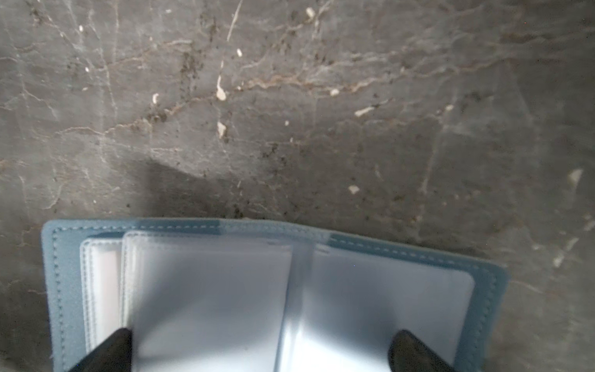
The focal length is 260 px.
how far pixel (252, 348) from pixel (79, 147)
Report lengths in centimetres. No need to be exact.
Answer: 11 cm
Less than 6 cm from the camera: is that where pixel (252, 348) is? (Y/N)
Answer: N
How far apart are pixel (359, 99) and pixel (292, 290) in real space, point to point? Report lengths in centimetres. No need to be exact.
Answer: 7 cm
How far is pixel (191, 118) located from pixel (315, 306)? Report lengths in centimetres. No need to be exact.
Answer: 8 cm
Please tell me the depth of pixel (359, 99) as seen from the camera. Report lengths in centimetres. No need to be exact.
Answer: 9 cm
